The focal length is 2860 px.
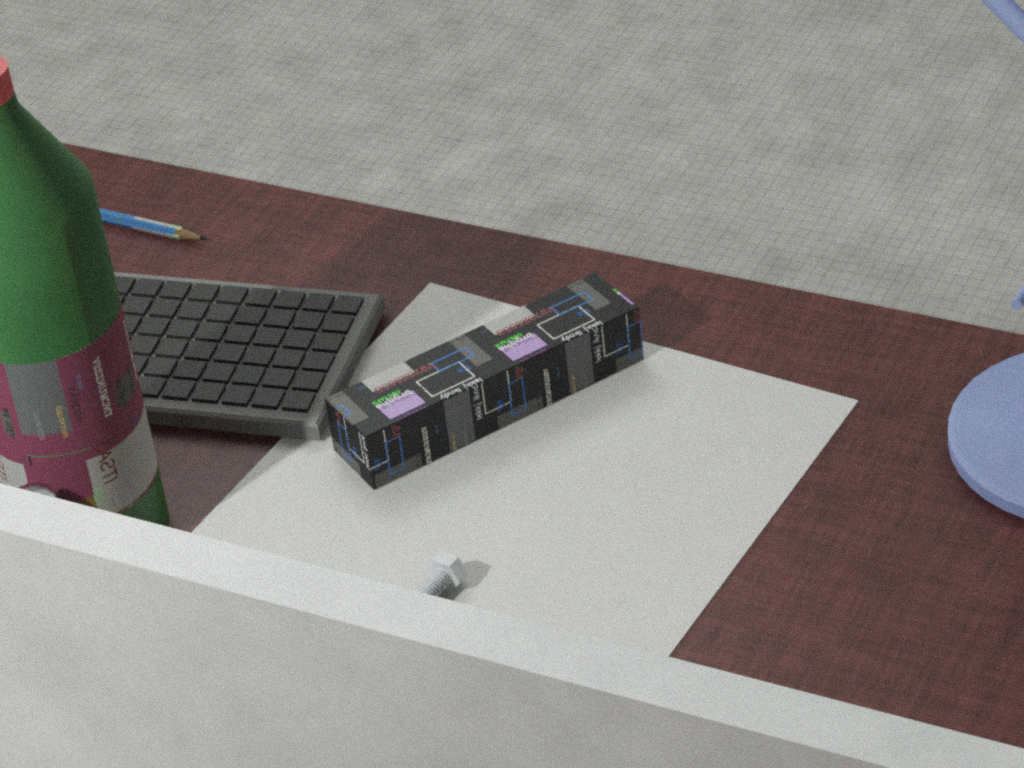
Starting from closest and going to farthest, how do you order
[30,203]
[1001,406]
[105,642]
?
[105,642] < [30,203] < [1001,406]

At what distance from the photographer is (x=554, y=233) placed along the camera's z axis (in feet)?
11.374

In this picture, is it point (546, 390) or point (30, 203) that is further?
point (546, 390)

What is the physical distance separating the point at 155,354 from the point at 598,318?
0.274 metres

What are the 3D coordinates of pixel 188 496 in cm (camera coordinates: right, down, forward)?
(-18.7, 6.5, 165.5)

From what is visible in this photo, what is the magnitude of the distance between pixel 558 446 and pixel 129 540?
75.1cm

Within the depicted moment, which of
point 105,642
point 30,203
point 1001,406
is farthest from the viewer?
point 1001,406

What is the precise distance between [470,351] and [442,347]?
1.8 cm

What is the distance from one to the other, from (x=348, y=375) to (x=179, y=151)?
2.025 metres

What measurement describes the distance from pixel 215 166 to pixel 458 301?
1.925 meters

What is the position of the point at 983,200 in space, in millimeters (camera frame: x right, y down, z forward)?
(567, -221, 3433)

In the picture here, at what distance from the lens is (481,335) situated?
1681mm

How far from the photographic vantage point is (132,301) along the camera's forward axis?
178.2cm

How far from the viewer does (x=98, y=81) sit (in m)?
3.849

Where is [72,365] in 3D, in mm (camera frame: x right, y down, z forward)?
(-234, -10, 1518)

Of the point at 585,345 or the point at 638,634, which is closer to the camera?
the point at 638,634

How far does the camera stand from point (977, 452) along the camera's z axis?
5.235 feet

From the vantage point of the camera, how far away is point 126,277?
180.3 cm

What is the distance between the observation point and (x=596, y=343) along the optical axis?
5.520 feet

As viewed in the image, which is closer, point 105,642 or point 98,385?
point 105,642

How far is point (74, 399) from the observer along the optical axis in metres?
1.530

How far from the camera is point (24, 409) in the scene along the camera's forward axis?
153.0 centimetres

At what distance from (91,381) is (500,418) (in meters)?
0.260
